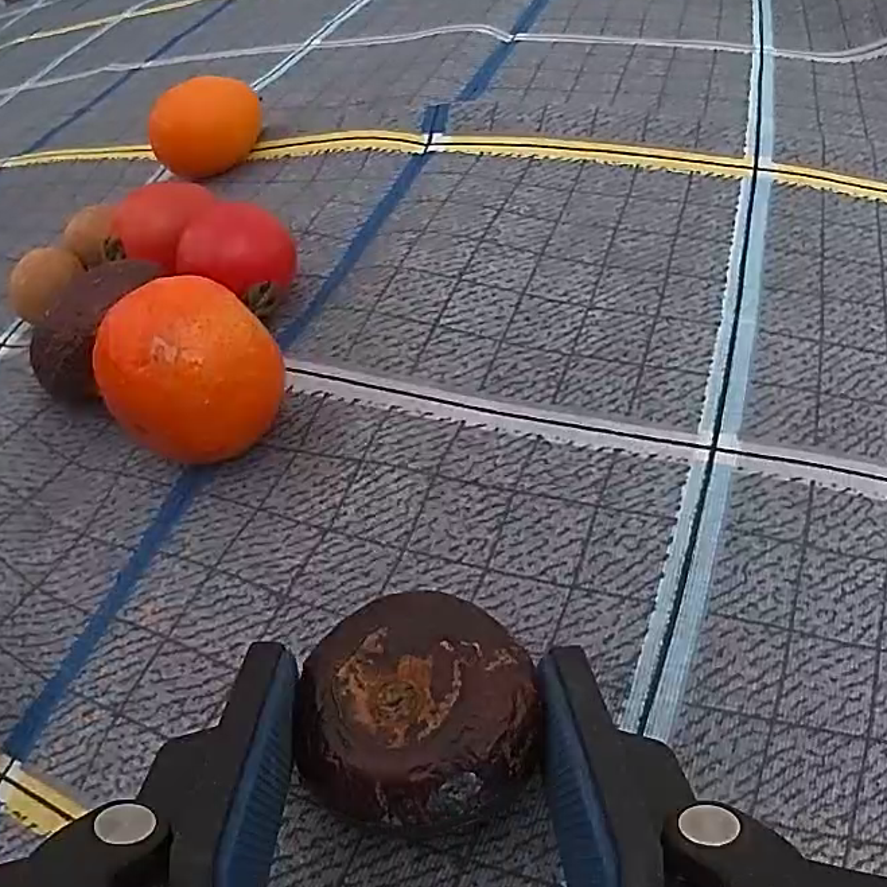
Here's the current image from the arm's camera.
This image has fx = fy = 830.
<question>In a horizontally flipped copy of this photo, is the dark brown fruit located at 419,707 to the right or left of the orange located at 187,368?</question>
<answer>left</answer>
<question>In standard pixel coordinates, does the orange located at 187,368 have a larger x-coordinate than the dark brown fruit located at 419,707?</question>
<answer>no</answer>
